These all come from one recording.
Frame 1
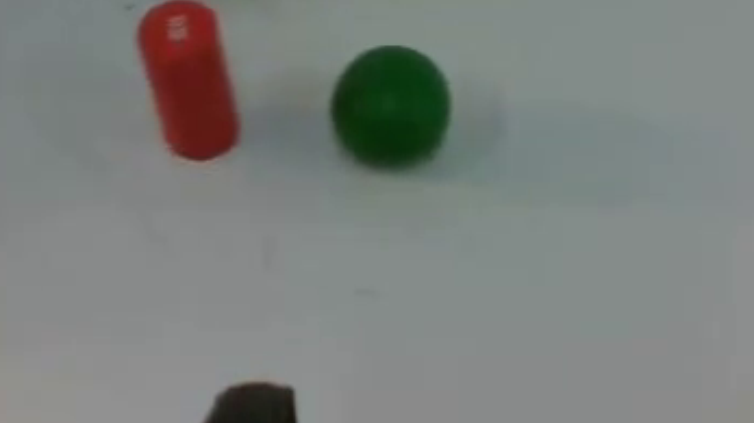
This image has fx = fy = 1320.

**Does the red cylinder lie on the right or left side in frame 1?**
Left.

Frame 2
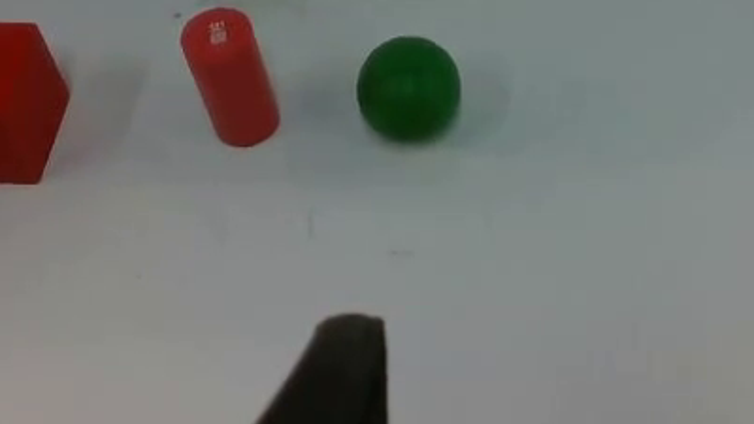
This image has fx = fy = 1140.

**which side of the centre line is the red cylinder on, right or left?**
Left.

